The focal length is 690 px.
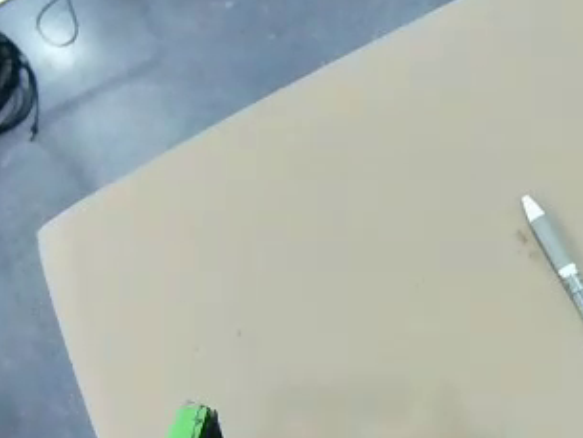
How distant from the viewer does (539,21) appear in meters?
0.432

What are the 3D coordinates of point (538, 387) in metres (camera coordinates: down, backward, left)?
(0.100, -0.382, -0.144)

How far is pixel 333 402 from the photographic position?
0.418m

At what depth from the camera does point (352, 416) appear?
0.413 meters

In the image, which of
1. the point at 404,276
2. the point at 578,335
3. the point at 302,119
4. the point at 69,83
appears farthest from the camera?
the point at 69,83

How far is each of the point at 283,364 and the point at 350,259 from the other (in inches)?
3.12

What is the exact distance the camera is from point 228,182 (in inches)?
18.67

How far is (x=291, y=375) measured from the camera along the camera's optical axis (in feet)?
1.411

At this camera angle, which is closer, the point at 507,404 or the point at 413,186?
the point at 507,404

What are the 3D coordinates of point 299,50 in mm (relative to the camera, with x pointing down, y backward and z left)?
(-368, -1492, -12)

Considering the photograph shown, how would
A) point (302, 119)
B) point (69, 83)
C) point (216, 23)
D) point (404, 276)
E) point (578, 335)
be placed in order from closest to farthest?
point (578, 335) < point (404, 276) < point (302, 119) < point (216, 23) < point (69, 83)

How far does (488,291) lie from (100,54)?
4.847 ft

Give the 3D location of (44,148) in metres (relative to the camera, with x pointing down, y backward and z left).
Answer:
(-0.174, -1.660, 0.620)

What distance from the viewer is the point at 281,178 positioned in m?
0.462

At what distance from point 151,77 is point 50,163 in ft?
1.085

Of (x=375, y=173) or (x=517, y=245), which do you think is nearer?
(x=517, y=245)

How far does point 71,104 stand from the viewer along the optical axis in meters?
1.666

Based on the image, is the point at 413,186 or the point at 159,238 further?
the point at 159,238

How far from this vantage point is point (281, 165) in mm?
465

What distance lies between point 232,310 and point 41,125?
1400mm

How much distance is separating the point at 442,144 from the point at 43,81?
152.1 centimetres

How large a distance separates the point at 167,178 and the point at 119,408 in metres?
0.165

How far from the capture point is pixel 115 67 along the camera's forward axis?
1644mm
